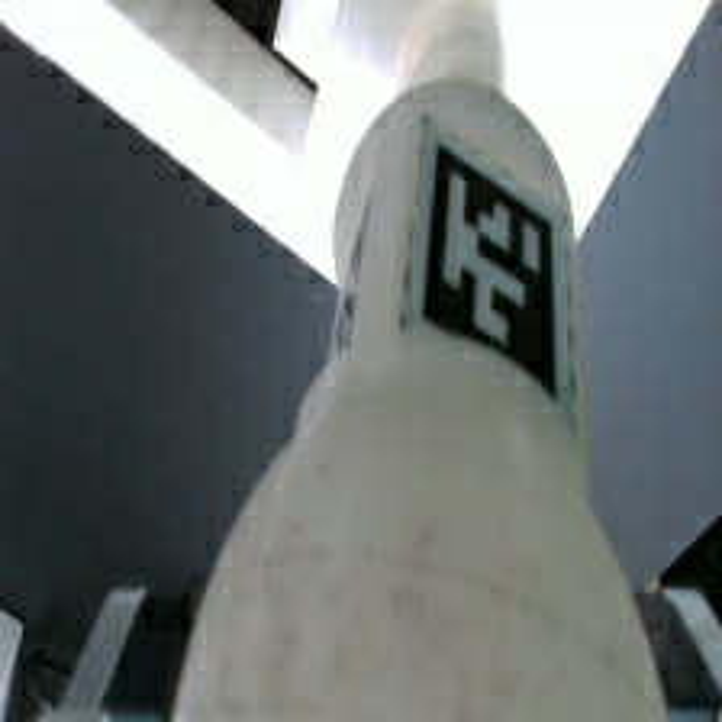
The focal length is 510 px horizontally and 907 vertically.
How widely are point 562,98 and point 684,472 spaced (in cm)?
16.1

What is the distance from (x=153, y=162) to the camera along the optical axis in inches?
8.34

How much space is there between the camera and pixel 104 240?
23.0cm

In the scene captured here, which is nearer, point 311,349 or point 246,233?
point 246,233

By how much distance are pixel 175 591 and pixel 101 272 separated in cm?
14.2

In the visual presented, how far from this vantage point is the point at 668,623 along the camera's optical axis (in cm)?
9.2

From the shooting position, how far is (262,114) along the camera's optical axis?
0.565ft

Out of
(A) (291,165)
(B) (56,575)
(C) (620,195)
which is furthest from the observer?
(B) (56,575)

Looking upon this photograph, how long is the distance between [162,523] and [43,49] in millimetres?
182

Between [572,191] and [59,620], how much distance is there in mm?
369

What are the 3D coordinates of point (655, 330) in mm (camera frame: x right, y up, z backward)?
(127, 6, -224)

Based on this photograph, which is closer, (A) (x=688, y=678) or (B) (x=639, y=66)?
(A) (x=688, y=678)

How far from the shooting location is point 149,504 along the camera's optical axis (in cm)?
30.1

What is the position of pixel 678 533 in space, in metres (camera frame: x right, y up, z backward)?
(0.167, -0.054, -0.274)

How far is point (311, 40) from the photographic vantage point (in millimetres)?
186

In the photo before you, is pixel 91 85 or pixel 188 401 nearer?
pixel 91 85

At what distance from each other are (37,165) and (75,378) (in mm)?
72

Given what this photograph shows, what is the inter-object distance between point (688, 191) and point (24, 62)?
0.854ft

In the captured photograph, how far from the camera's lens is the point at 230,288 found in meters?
0.234

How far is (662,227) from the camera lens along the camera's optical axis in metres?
0.204

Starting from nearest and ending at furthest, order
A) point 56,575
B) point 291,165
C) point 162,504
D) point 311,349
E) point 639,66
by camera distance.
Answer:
point 639,66, point 291,165, point 311,349, point 162,504, point 56,575

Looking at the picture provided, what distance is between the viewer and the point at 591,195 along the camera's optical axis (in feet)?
0.544

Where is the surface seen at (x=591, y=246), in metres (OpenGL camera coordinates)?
(0.093, 0.025, -0.211)
